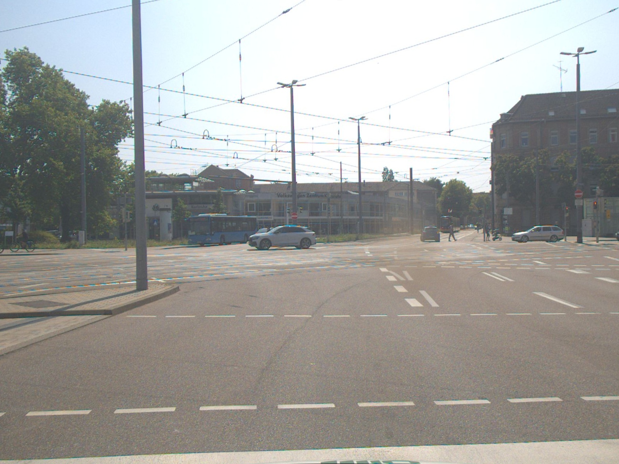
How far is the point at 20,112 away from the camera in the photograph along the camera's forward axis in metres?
63.3

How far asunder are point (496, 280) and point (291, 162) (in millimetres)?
38780

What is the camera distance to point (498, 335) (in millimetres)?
9026

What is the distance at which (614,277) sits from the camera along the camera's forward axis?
19374 millimetres

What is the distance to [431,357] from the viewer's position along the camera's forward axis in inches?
298

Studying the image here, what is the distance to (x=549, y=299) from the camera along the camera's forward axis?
45.2 feet

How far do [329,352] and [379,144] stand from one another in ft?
80.0

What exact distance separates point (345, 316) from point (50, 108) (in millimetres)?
61084

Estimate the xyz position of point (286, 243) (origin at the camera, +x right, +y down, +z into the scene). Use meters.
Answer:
(-1.68, 0.77, 45.47)

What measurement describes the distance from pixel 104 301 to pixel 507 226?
6817cm

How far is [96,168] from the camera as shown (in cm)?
7264

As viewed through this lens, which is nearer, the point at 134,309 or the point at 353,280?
the point at 134,309

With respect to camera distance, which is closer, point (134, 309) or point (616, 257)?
point (134, 309)

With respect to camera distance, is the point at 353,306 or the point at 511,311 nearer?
the point at 511,311

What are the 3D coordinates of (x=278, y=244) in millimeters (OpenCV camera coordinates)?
(-2228, 899, 45265)

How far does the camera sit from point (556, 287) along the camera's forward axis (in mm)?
16360

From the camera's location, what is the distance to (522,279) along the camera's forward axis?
61.5ft

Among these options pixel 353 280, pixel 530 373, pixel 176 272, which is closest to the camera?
pixel 530 373

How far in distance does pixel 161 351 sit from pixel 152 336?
1027 millimetres

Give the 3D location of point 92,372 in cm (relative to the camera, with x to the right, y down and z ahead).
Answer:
(-231, 143, 679)

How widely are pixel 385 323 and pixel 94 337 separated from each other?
453cm

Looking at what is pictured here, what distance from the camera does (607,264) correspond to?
961 inches

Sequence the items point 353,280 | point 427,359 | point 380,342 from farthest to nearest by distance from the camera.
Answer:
point 353,280 > point 380,342 > point 427,359
